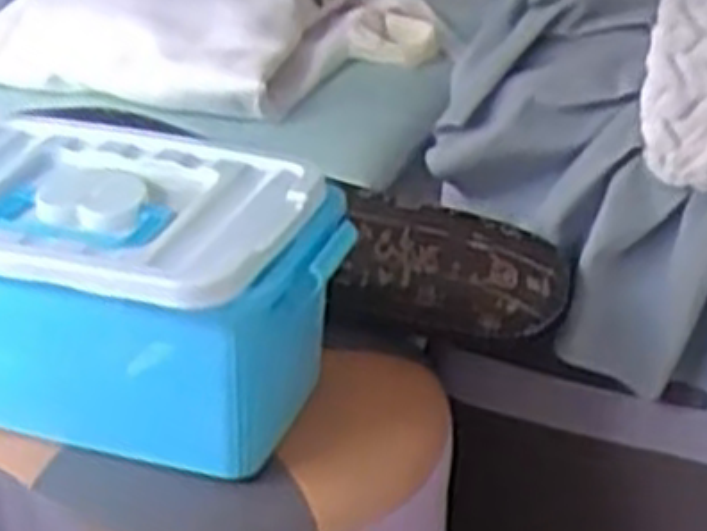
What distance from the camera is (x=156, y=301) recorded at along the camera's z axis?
67.4cm

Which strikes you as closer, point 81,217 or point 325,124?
point 81,217

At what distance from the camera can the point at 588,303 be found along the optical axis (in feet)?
2.978

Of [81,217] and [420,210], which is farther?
[420,210]

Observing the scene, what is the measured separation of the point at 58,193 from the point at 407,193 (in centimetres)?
27.7

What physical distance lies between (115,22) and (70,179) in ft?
0.982

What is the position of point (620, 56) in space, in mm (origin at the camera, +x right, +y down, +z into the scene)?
(176, -137, 880)

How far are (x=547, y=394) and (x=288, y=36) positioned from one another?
1.142 ft

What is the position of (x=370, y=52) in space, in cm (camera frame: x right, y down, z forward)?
(1.4, -17.7, 110.3)

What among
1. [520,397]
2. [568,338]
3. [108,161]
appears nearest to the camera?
[108,161]

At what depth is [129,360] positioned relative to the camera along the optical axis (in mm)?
716

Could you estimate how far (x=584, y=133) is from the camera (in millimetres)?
871

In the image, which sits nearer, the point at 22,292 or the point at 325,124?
the point at 22,292

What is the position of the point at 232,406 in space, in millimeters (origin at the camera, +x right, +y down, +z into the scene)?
(-66, 78, 713)

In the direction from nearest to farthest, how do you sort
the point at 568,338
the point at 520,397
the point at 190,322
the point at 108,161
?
1. the point at 190,322
2. the point at 108,161
3. the point at 568,338
4. the point at 520,397

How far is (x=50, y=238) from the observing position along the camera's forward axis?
71.2cm

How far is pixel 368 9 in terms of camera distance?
3.797 ft

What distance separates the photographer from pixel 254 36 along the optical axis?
105.3 cm

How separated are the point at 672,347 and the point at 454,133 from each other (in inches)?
8.34

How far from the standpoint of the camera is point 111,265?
0.672 meters

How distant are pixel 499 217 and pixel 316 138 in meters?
0.167

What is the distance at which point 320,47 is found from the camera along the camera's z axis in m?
1.089

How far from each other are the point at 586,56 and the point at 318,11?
34.9 centimetres
